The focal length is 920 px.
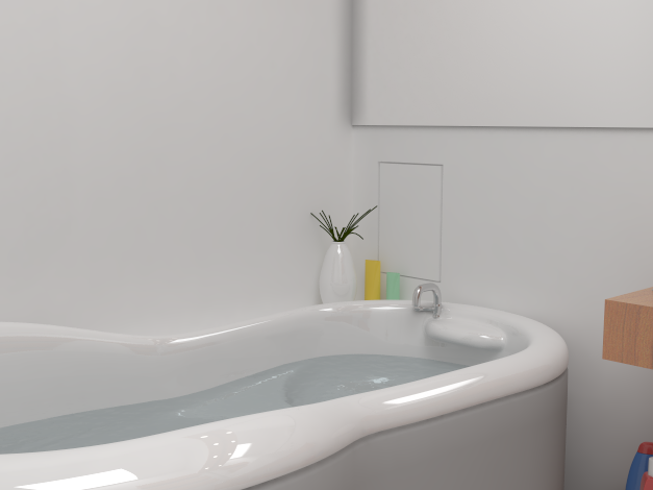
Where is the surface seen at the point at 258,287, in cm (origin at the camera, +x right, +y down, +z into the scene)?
(-19, 12, 262)

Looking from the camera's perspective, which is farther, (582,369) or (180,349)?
(582,369)

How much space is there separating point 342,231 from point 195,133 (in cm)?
56

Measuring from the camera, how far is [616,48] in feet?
7.23

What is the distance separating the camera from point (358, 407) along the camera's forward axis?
64.9 inches

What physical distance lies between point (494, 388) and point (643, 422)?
0.57 m

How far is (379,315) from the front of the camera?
8.30 ft

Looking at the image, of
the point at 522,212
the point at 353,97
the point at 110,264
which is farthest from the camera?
the point at 353,97

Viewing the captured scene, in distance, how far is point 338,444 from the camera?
4.95ft

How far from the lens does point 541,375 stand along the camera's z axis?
199 cm

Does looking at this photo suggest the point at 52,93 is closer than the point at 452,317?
Yes

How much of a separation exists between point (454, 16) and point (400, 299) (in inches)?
32.5

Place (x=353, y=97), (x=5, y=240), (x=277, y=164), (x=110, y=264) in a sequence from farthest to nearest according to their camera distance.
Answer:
(x=353, y=97) → (x=277, y=164) → (x=110, y=264) → (x=5, y=240)

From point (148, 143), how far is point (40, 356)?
24.7 inches

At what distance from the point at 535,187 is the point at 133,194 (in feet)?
3.35

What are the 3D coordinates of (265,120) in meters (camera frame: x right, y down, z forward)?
(-0.17, -0.35, 2.57)

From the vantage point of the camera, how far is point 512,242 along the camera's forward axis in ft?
8.09

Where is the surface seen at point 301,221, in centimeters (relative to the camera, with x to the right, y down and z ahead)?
(-7, -7, 272)

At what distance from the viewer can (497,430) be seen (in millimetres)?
1905

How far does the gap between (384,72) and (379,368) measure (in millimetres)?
878

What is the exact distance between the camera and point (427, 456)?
5.82 ft

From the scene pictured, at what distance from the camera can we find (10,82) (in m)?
2.03
